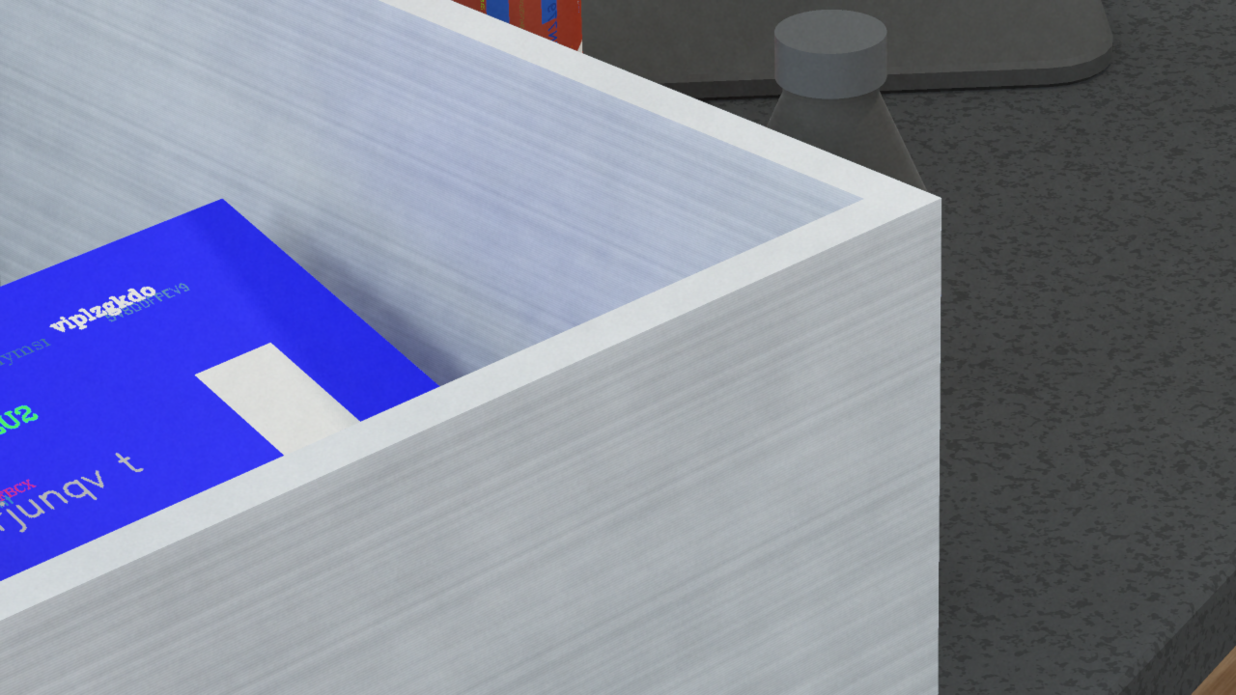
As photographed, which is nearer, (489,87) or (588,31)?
(489,87)

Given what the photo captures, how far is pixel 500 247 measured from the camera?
1341mm

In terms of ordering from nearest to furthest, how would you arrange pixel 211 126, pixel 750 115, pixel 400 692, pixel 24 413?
pixel 400 692 < pixel 24 413 < pixel 211 126 < pixel 750 115

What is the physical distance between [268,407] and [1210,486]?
29.7 cm

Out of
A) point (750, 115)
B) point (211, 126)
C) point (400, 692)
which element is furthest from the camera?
point (750, 115)

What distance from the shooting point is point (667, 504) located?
1.188 metres

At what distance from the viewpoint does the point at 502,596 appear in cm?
115.6

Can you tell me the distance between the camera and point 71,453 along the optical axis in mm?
1284

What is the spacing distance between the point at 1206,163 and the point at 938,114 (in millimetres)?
97

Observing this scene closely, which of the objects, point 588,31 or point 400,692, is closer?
point 400,692

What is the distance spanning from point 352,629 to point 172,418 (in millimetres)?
192

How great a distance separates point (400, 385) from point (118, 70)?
17.5 cm

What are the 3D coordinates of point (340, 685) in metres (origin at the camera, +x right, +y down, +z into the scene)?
(-0.063, 0.077, 1.127)

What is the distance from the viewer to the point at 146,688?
1.084m

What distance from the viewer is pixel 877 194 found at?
4.023ft

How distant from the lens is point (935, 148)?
165.7 centimetres

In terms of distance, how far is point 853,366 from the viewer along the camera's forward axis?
122.0 cm

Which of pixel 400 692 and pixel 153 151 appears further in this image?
pixel 153 151

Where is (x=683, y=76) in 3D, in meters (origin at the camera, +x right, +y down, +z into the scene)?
(0.022, -0.093, 1.691)

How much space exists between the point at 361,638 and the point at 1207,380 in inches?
17.59

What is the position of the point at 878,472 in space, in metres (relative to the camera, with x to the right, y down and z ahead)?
(0.065, 0.031, 1.241)

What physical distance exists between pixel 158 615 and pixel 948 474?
1.385 feet

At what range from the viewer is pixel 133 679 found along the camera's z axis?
3.544 ft
